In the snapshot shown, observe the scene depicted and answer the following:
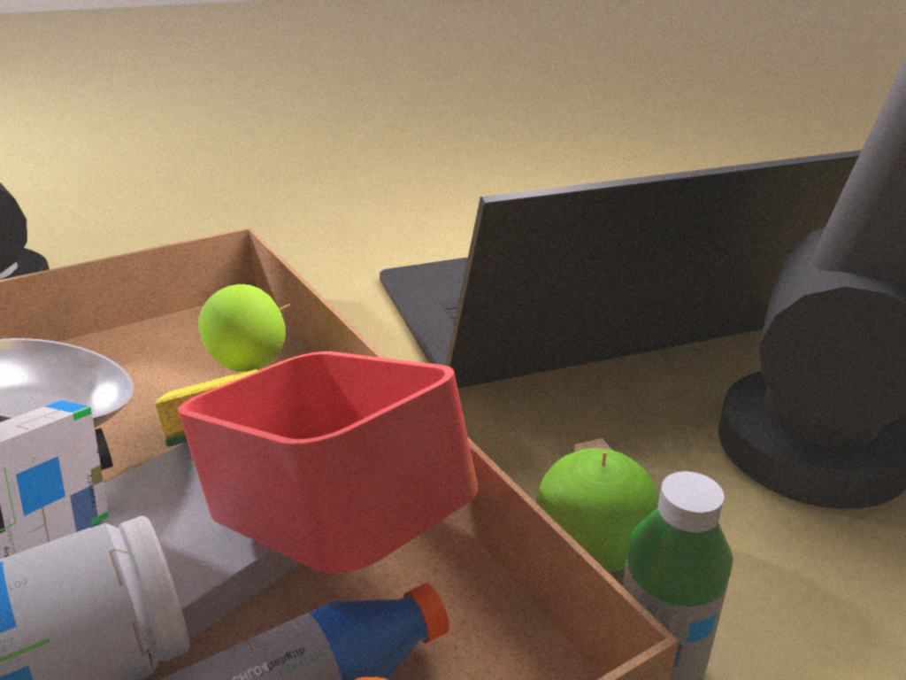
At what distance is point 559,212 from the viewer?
0.56 m

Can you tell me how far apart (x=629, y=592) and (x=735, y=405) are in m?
0.25

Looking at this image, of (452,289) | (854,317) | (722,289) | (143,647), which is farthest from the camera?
(452,289)

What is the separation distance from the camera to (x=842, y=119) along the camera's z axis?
145.4 centimetres

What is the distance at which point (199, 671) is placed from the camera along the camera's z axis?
39.6 cm

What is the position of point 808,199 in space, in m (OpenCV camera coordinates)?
(0.284, -0.112, 0.645)

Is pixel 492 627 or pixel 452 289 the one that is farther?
pixel 452 289

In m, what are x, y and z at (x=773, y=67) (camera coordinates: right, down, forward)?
(0.723, -0.613, 1.815)

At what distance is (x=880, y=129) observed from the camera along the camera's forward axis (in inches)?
19.53

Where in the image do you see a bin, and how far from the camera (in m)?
[339, 474], 0.389 m

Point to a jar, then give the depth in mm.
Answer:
(89, 606), 374 mm

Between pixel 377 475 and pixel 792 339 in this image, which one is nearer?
pixel 377 475

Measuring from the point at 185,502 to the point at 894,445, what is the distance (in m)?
0.50

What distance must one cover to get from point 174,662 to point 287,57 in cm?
167.7

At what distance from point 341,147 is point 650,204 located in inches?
32.02

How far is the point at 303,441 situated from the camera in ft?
1.27

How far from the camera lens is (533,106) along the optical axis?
59.91 inches

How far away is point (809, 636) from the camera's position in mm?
482

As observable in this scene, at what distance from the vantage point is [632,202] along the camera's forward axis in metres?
0.58
